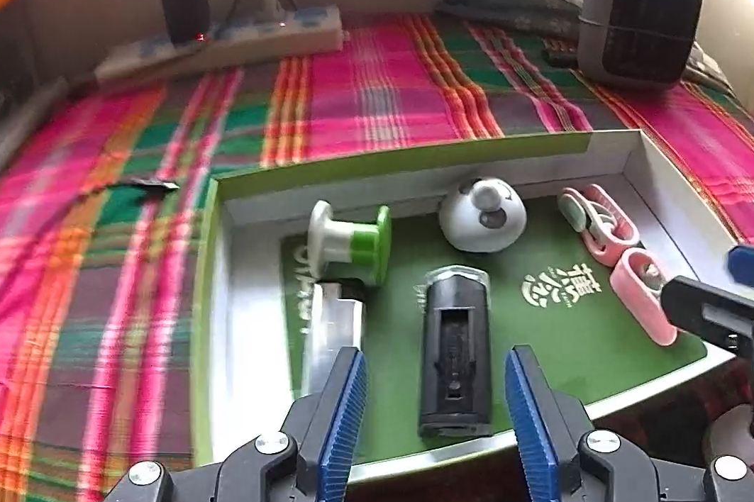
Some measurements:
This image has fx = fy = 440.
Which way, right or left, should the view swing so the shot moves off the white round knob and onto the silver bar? Left
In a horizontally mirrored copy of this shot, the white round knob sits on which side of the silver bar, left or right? Left
